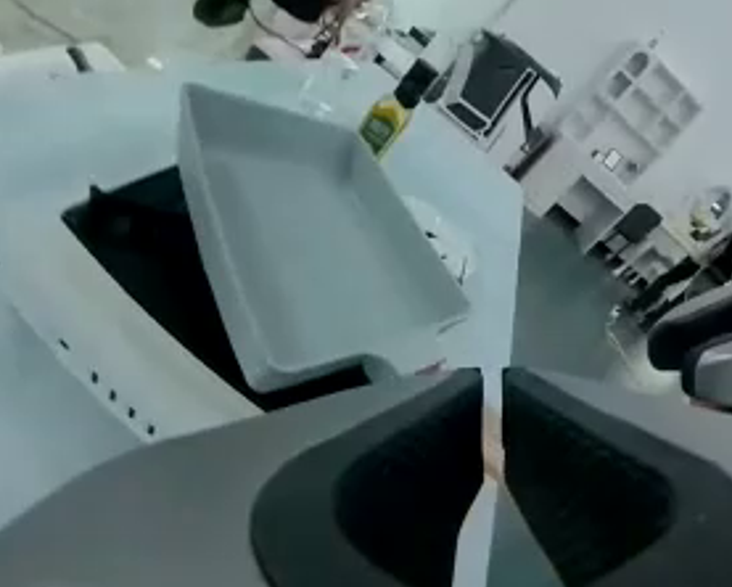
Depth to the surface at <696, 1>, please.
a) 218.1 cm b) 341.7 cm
a

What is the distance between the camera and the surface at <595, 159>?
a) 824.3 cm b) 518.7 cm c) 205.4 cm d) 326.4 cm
d

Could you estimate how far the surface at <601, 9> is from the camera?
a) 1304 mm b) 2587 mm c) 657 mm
b

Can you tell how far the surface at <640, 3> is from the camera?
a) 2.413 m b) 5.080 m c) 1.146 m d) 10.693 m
a

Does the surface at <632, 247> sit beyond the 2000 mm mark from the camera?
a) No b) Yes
b

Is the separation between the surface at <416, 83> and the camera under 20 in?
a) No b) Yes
b

